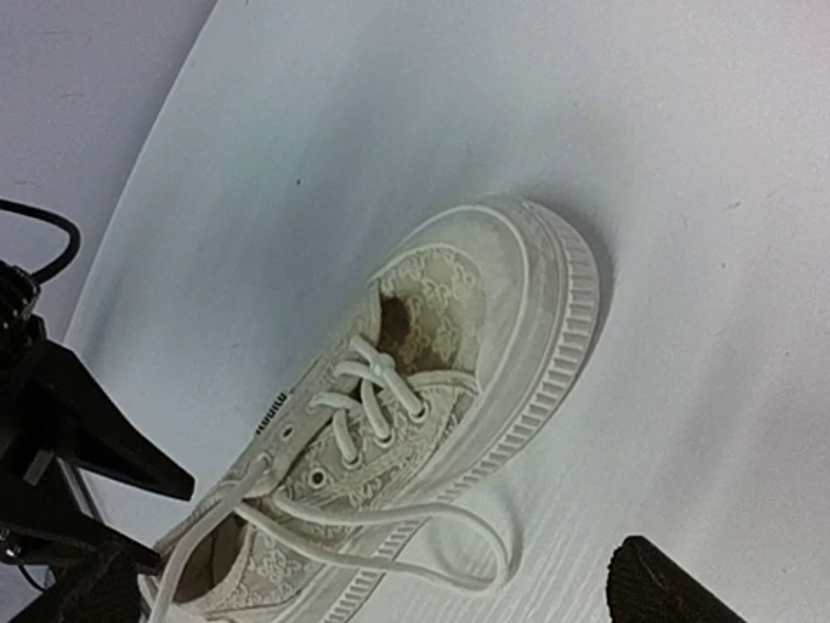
I need to center on the cream-white fabric sneaker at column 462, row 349. Shift left or right? right
How deep is the cream-white fabric sneaker relative to the fingertips, in the gripper's pointing direction? Use centimeters. around 12.0 centimetres
